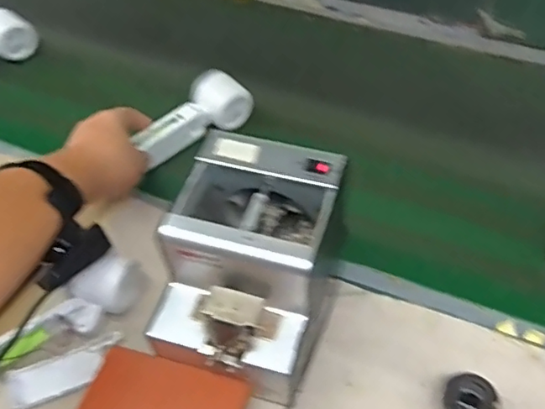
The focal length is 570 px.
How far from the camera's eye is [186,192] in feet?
1.566

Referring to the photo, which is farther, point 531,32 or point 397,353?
point 531,32

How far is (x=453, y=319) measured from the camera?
0.531m

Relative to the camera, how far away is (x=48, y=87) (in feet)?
2.912

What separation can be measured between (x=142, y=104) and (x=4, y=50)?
204 millimetres

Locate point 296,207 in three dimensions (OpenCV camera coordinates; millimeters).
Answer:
(21, 4, 516)

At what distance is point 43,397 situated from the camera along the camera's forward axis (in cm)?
51.9

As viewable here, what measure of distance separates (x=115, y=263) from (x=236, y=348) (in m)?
0.161

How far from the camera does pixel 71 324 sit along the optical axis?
530mm

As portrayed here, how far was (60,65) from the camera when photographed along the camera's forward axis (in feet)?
2.927

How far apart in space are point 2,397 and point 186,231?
0.249m

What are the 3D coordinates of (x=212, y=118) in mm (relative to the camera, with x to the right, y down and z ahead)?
(-74, -104, 720)

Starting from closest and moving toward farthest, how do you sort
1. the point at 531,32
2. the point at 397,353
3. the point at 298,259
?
1. the point at 298,259
2. the point at 397,353
3. the point at 531,32

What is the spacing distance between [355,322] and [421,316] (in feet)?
0.207

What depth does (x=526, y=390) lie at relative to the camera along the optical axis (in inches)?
19.31

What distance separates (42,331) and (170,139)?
269 mm

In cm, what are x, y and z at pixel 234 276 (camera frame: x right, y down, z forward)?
(-3.0, 5.9, 45.9)

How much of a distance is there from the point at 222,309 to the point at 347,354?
0.141 meters

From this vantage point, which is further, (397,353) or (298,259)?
(397,353)

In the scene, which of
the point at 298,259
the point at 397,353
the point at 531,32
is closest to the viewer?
the point at 298,259

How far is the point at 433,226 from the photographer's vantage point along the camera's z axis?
0.719m

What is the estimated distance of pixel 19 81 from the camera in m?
0.876
